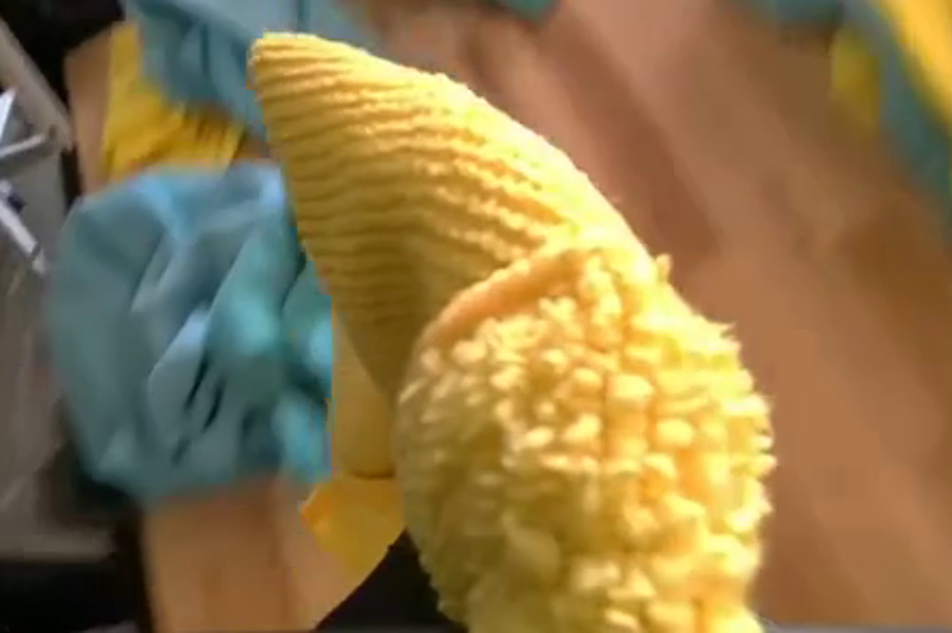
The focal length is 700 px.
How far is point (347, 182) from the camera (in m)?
0.094
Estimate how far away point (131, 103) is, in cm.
52.1
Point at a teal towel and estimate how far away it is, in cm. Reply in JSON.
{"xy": [185, 304], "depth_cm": 36.4}
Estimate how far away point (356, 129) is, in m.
0.094
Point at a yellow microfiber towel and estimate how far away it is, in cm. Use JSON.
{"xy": [565, 386], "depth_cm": 6.9}
